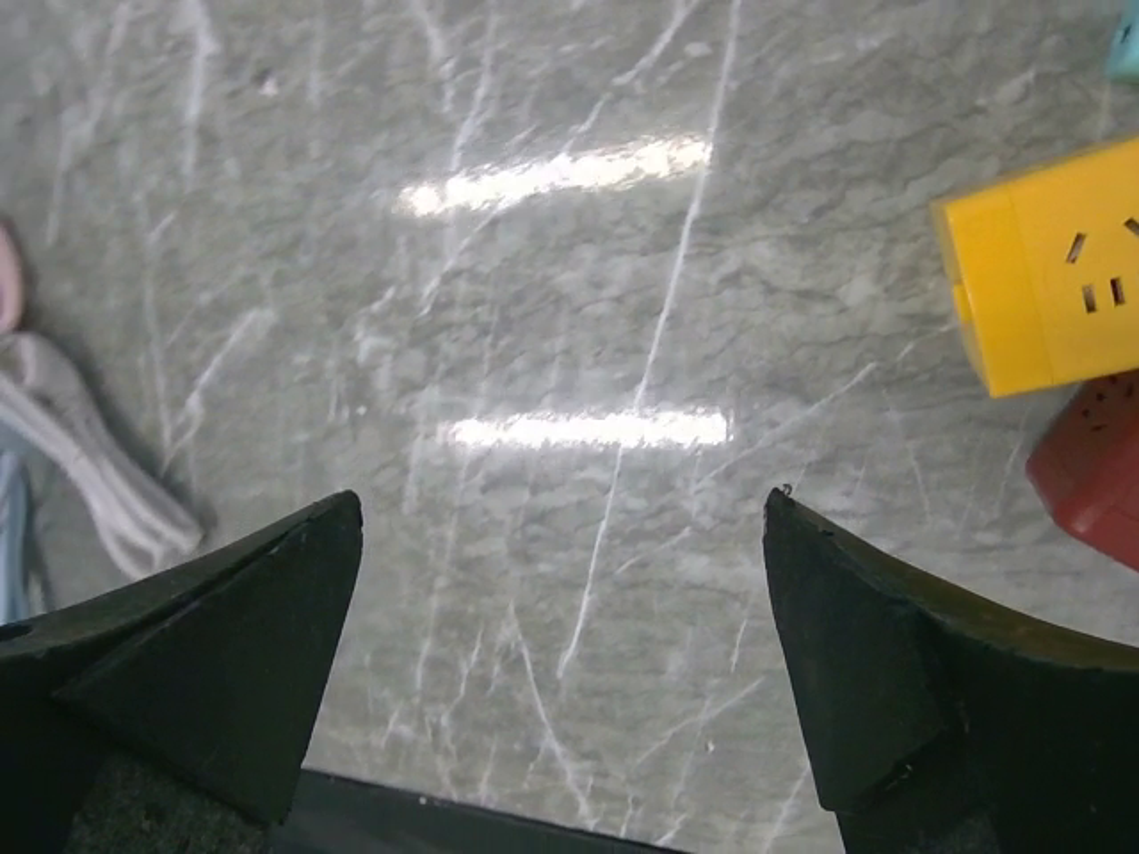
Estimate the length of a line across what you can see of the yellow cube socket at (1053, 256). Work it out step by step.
True span ≈ 5.9 cm
Edges: (1034, 169), (1080, 379)
Span in the image = √((1080 − 1034)² + (379 − 169)²) = 215 px
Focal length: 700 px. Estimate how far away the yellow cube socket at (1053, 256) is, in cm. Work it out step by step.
Distance from the camera = focal length × true span ÷ span in the image = 700 × 5.9 ÷ 215 = 19.2 cm
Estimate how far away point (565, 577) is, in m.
0.349
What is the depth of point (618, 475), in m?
0.321
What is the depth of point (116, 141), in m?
0.369
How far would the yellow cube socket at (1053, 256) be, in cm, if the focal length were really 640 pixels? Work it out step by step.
Distance from the camera = focal length × true span ÷ span in the image = 640 × 5.9 ÷ 215 = 17.6 cm
